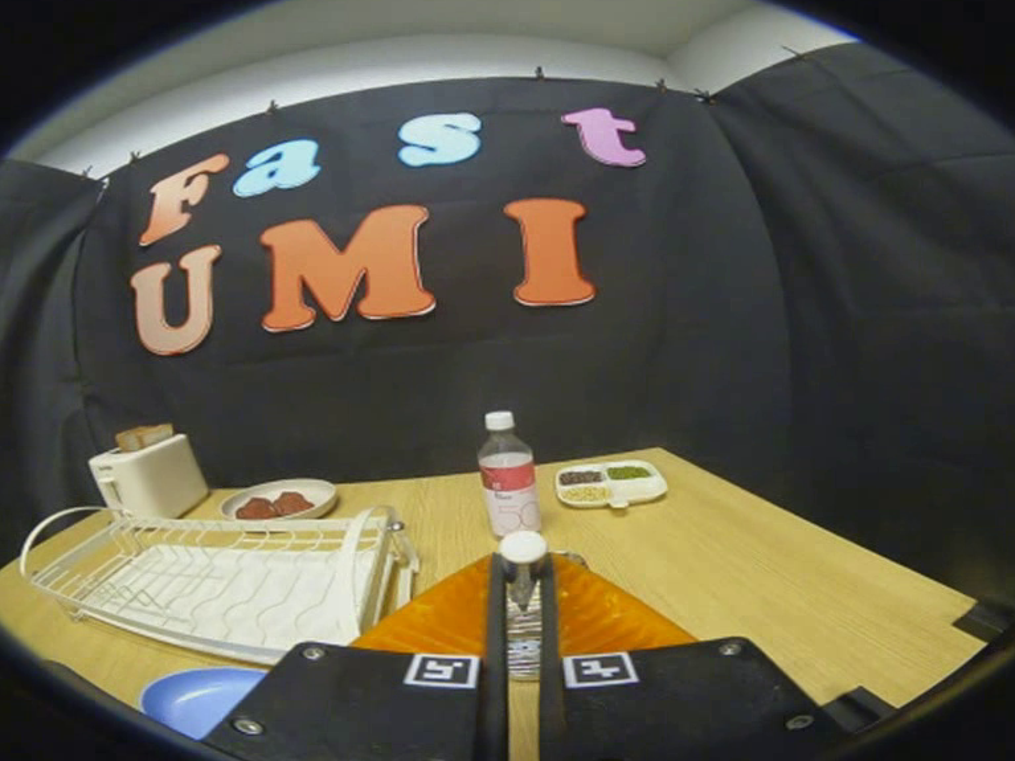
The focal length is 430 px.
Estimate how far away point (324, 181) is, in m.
0.693
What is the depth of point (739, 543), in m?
0.403
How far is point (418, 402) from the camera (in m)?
0.743
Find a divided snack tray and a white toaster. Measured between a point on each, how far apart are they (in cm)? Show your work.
Divided snack tray: pixel (618, 490), depth ≈ 57.3 cm
White toaster: pixel (154, 483), depth ≈ 49.8 cm
Difference across the image ≈ 70.6 cm
Depth difference = 57.3 - 49.8 = 7.5 cm
Distance = √(difference across the image² + depth difference²) = √(70.6² + 7.5²) = 71.0 cm
